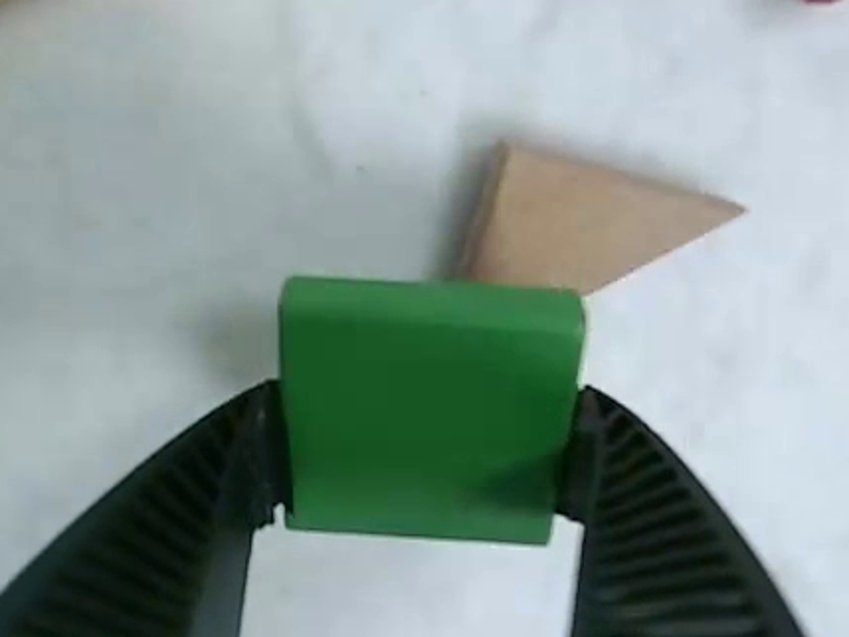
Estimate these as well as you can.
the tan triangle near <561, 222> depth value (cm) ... 12
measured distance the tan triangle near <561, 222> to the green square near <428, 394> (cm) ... 3
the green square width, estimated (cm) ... 4
